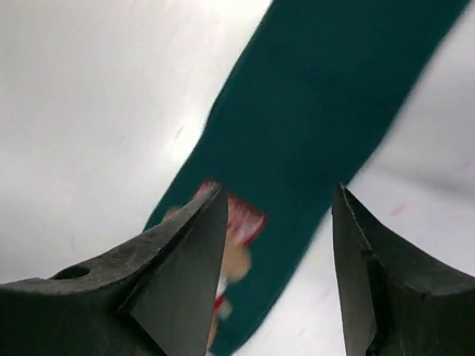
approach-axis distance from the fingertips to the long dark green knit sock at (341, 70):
9.0 cm.
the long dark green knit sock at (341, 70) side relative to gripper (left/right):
Right.
